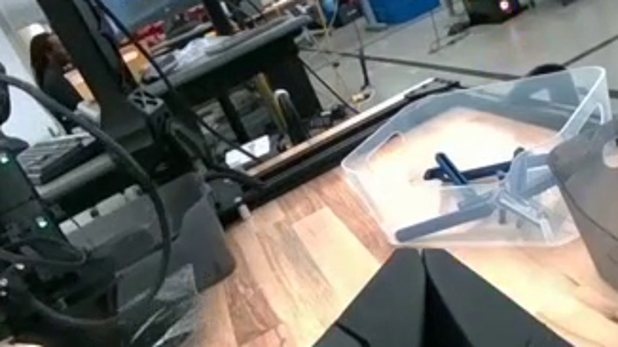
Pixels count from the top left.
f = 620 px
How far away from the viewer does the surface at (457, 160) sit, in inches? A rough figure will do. Roughly 24in from the viewpoint.
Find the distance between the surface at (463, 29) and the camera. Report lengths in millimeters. Looks like 3711mm.
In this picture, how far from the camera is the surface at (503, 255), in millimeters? Maybe 440mm.
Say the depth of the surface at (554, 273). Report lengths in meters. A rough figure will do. 0.39m or so.
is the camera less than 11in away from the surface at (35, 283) No
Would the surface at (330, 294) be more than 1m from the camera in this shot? No
